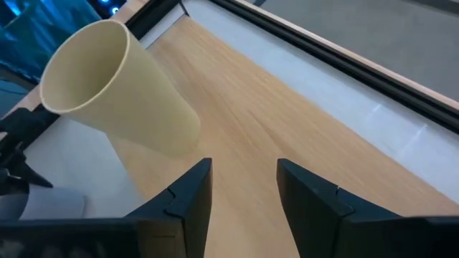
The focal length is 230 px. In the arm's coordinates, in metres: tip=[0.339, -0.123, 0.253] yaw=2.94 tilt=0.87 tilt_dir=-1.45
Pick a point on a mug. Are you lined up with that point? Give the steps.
Mug: pixel (107, 88)
Spot straight below the gripper: (284, 202)
Offset right in the picture ≈ -0.082 m
Offset up in the picture ≈ 0.052 m
Picture right, in the arm's axes = (cos(yaw), sin(yaw)) = (cos(2.94), sin(2.94)) = (-0.980, 0.200)
Picture up, in the arm's axes = (-sin(yaw), cos(yaw)) = (-0.200, -0.980)
Move = offset right × picture right + offset up × picture up = -0.082 × (-0.980, 0.200) + 0.052 × (-0.200, -0.980) = (0.070, -0.067) m
New position = tip + move = (0.339, -0.123) + (0.070, -0.067) = (0.409, -0.190) m
Length of the move = √(0.070² + (-0.067)²) = 0.097 m
Lined up (within 0.02 m)? 0.097 ≥ 0.02, so no
